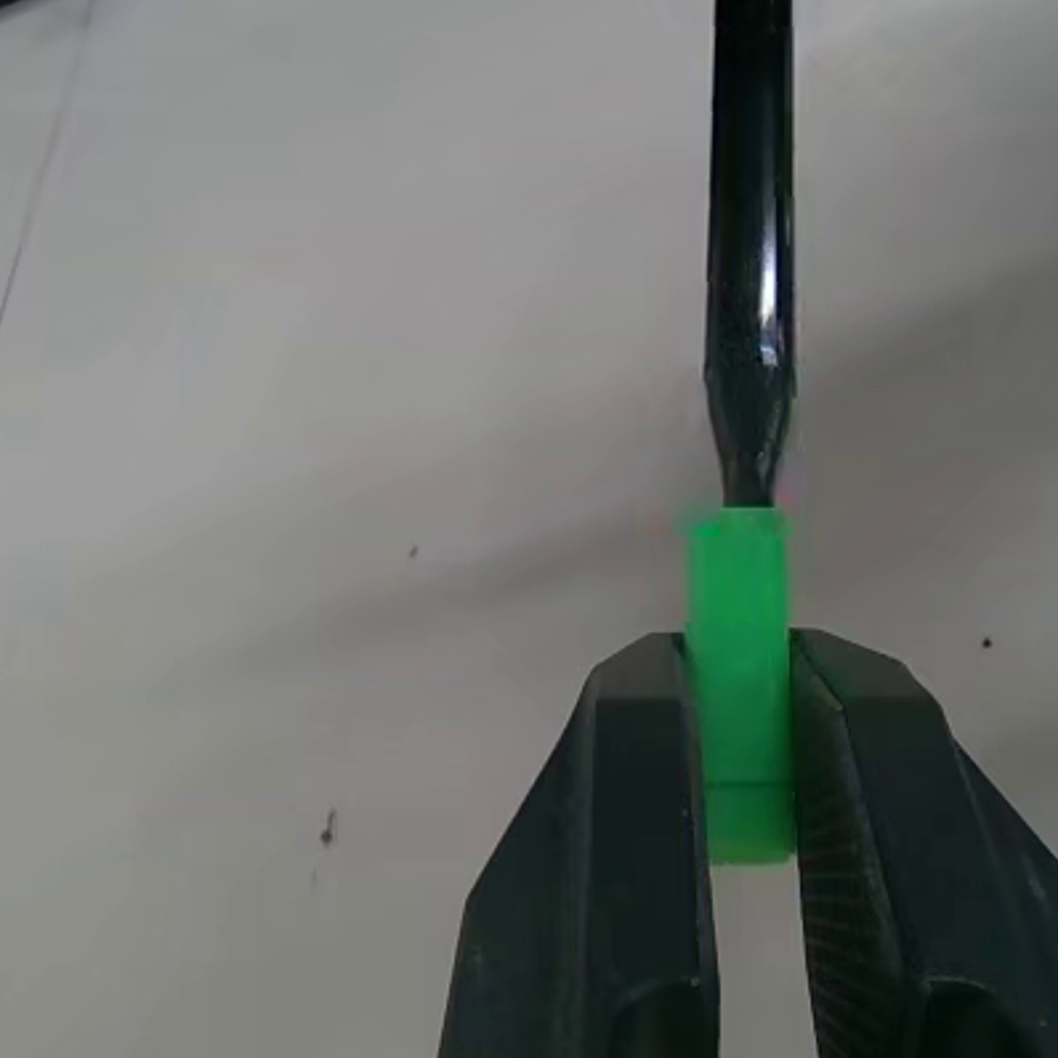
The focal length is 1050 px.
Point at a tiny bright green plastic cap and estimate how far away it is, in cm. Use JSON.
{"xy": [742, 657], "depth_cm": 9.4}
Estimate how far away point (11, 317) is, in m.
0.327
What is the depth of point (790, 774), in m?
0.091
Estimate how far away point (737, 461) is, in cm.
10.6
